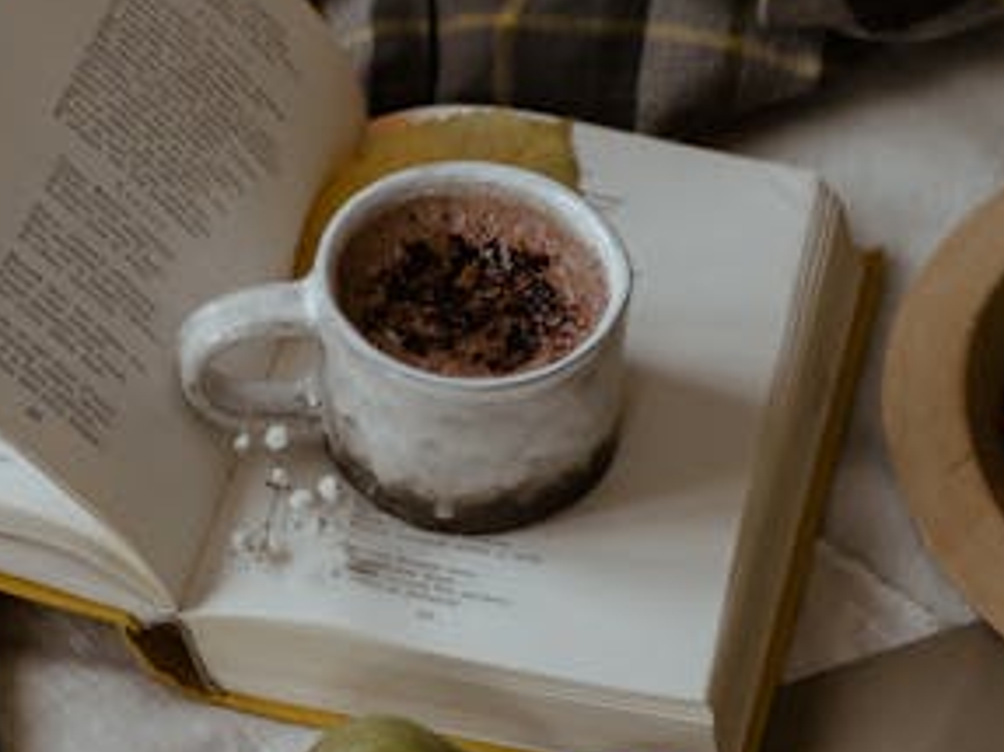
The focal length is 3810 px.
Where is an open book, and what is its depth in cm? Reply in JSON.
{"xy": [194, 190], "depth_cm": 107.3}
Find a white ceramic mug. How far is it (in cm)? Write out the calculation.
Position in the image: (463, 382)
Endpoints: (180, 355), (624, 337)
Size in the image = √((624 − 180)² + (355 − 337)²) = 444 px
Physical size ≈ 11.9 cm
Depth = focal length × physical size / size in the image = 3810 × 11.9 / 444 = 102.1 cm
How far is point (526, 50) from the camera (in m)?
1.192
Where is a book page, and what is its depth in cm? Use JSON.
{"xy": [96, 180], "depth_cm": 104.9}
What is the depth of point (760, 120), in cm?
121.0
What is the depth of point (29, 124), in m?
1.038
